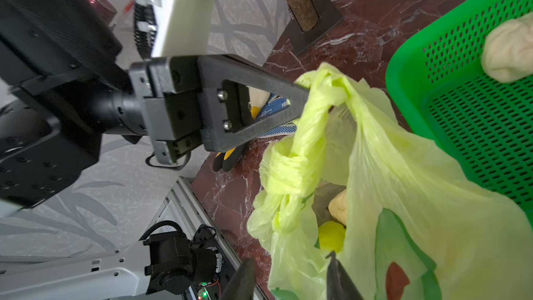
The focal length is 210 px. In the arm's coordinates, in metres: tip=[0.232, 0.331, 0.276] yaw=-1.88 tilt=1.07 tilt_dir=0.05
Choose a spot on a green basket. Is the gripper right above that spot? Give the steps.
Green basket: pixel (514, 129)
Spot straight below the gripper: (391, 270)
Gap right in the picture ~ 0.182 m
Gap up in the picture ~ 0.150 m
Picture right, in the arm's axes = (cos(yaw), sin(yaw)) = (cos(-1.88), sin(-1.88)) = (-0.304, -0.953)
Picture up, in the arm's axes = (-sin(yaw), cos(yaw)) = (0.953, -0.304)
Move = gap right * picture right + gap up * picture up = 0.182 * (-0.304, -0.953) + 0.150 * (0.953, -0.304) = (0.088, -0.219) m
New position = tip + move = (0.232, 0.331) + (0.088, -0.219) = (0.320, 0.112) m
Distance to move = sqrt(0.088**2 + (-0.219)**2) = 0.236 m
Lined up (within 0.02 m)? 0.236 >= 0.02, so no
